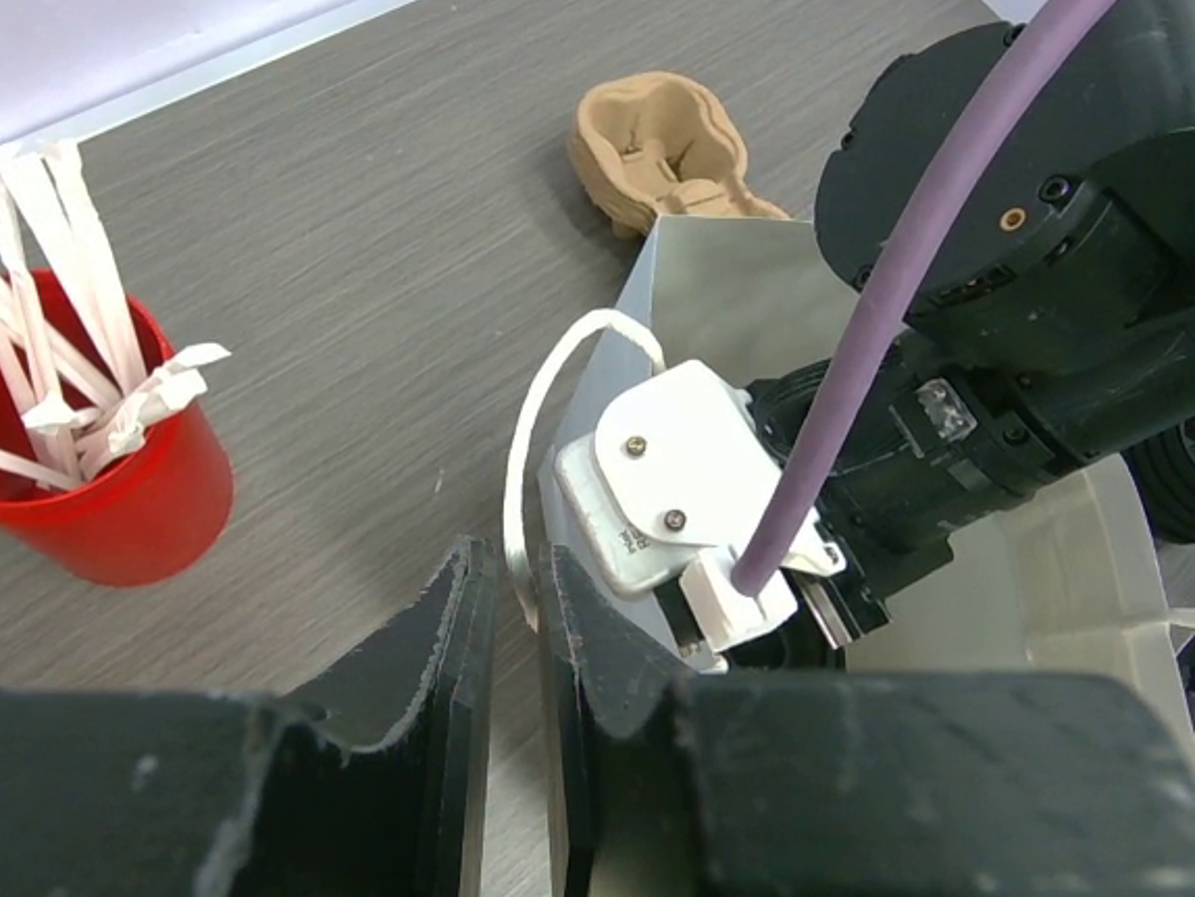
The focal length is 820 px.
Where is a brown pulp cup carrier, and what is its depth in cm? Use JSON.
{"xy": [656, 144], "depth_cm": 57.9}
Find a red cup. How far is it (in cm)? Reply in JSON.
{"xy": [150, 515], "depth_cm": 36.3}
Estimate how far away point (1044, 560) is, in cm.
28.1
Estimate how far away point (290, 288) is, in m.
0.522
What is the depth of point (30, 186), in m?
0.297
